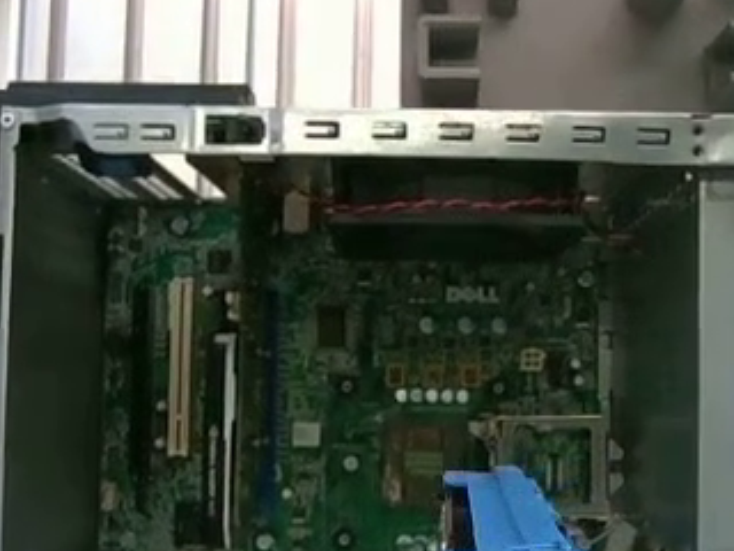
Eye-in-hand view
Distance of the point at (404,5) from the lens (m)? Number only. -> 0.487
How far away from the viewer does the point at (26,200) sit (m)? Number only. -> 0.334
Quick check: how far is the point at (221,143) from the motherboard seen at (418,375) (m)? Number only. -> 0.184
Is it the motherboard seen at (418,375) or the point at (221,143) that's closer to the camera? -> point at (221,143)
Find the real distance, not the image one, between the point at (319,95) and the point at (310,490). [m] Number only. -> 0.204
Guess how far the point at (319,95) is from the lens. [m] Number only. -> 0.489
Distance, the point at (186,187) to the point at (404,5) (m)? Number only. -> 0.153
